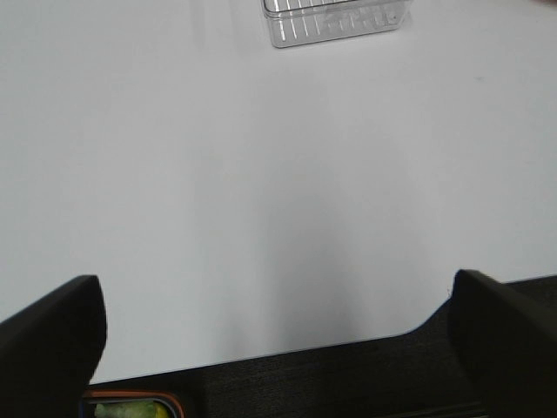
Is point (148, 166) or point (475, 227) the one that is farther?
point (148, 166)

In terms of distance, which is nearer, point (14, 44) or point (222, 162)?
point (222, 162)

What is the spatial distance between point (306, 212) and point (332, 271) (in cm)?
5.0

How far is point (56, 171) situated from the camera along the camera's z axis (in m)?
0.36

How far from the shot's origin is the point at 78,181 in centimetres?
35.6

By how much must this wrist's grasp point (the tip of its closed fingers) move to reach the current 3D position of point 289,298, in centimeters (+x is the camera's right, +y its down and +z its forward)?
(0.9, 4.9, 19.9)

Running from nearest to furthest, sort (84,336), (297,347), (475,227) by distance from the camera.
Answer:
1. (84,336)
2. (297,347)
3. (475,227)

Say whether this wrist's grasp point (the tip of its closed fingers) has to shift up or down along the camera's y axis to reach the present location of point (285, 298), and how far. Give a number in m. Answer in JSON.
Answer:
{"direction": "down", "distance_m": 0.049}

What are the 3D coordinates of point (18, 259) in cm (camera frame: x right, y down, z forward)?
(-19.9, 5.4, 33.4)

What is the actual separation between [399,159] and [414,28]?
0.14m

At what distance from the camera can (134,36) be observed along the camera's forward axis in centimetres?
40.6

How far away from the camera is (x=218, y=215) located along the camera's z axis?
1.128ft

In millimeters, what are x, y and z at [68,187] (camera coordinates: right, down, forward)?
(-171, -2, 354)

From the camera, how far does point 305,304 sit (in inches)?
12.51

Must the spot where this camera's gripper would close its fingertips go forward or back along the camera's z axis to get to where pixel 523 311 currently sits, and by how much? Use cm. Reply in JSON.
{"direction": "back", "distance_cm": 2.7}

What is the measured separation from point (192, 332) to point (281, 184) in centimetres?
13.2

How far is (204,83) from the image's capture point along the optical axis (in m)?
0.39

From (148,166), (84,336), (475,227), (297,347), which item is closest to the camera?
(84,336)

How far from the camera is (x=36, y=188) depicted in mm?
355

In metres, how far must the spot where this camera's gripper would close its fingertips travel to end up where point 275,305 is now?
0.20

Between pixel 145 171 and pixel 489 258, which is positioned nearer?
pixel 489 258

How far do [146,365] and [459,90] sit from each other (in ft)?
1.11

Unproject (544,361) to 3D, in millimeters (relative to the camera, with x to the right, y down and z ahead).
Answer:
(52, 33, 84)

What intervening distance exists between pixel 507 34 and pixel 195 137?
0.986ft

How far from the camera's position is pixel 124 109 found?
37.9 centimetres

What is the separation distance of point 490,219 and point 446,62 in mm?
149

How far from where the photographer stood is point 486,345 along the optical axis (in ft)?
0.34
